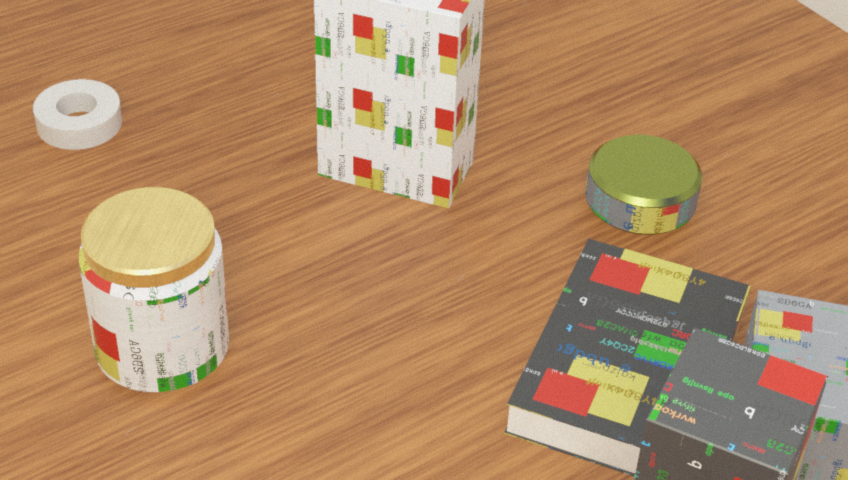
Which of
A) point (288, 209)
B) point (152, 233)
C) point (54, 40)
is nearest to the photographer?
point (152, 233)

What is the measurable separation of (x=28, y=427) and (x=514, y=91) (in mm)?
499

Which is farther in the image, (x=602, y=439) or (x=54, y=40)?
(x=54, y=40)

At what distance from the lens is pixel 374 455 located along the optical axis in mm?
917

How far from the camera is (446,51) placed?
100.4 centimetres

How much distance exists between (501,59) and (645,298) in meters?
0.333

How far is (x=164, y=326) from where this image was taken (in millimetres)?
905

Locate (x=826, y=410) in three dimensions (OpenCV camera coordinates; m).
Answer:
(0.237, 0.100, 0.852)

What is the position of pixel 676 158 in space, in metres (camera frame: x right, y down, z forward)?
(0.191, -0.062, 1.095)

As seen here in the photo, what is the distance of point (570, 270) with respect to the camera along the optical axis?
1051 millimetres

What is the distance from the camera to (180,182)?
3.642ft

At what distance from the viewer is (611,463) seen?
915 millimetres

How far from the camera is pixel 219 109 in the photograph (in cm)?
118.0

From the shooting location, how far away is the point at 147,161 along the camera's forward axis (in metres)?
1.128

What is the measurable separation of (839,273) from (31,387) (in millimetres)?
575

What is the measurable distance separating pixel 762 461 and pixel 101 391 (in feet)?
1.554

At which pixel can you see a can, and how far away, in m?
(643, 184), 1.071 m
